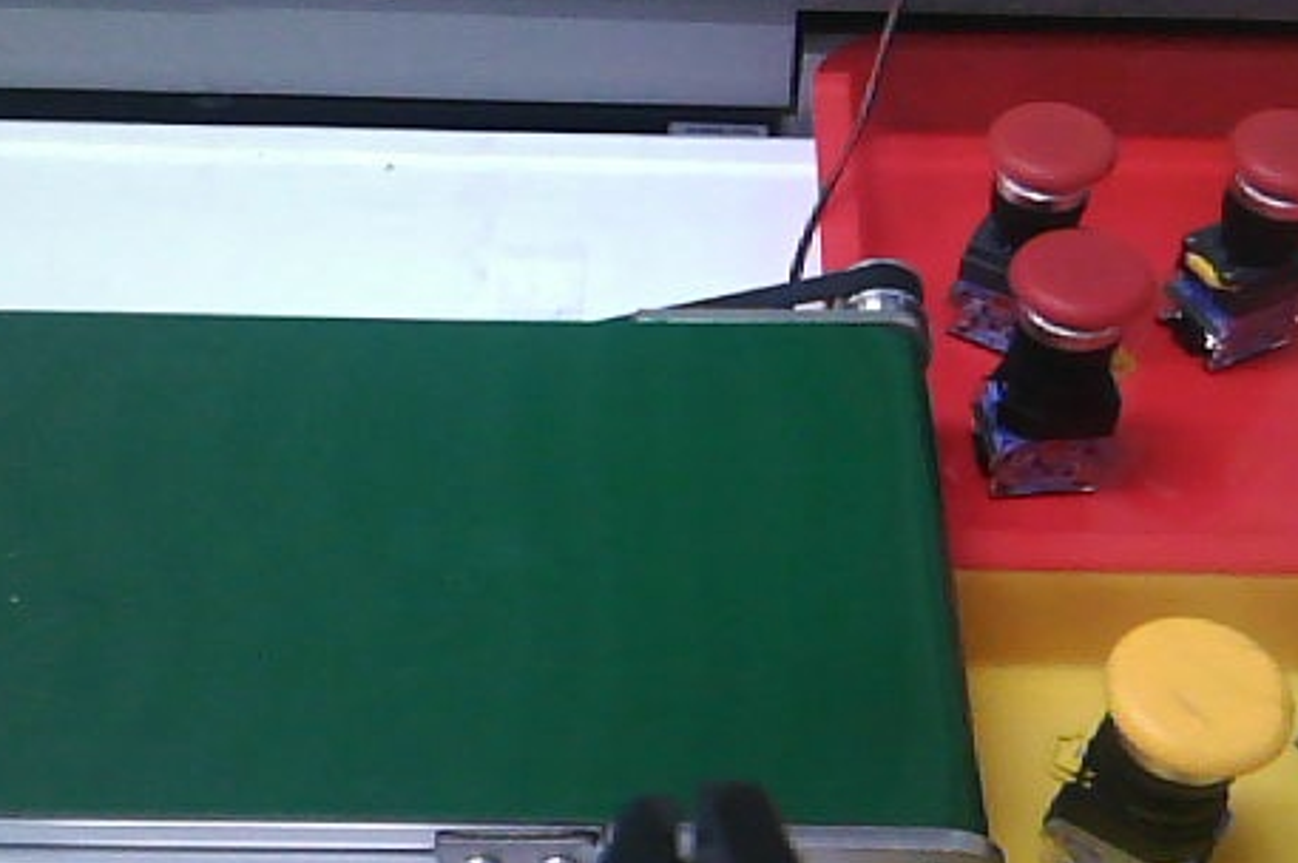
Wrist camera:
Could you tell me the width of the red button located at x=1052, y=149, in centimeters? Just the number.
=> 3.5
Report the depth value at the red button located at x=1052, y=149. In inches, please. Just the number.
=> 16.2
